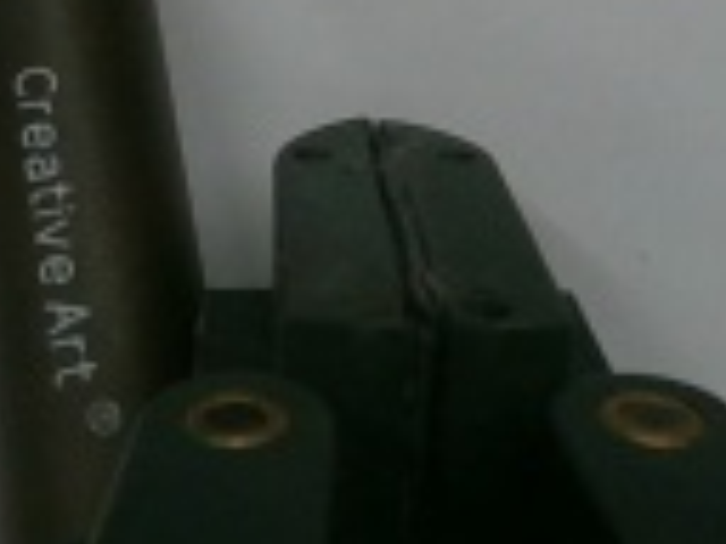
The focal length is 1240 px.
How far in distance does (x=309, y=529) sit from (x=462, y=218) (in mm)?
29

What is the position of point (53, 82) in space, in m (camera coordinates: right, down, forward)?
(-0.021, -0.013, 0.081)

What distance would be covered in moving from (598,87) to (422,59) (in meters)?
0.018

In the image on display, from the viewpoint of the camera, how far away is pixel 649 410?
7.1 centimetres

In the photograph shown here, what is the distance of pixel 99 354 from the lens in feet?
0.255

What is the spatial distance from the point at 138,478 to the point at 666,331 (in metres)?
0.071

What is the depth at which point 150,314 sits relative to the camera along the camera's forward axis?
0.080m

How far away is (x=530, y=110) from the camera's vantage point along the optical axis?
0.122 m

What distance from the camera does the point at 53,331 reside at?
7.8 centimetres

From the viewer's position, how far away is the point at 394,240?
0.080m

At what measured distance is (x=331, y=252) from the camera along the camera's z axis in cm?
7.8

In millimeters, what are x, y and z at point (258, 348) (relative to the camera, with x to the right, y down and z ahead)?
(-7, 5, 78)

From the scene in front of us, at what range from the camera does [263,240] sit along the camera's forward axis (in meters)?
0.101

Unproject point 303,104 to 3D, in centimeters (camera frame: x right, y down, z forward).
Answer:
(-0.6, -1.6, 11.7)

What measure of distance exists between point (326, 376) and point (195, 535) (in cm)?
1.6

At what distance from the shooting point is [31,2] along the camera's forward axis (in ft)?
0.270
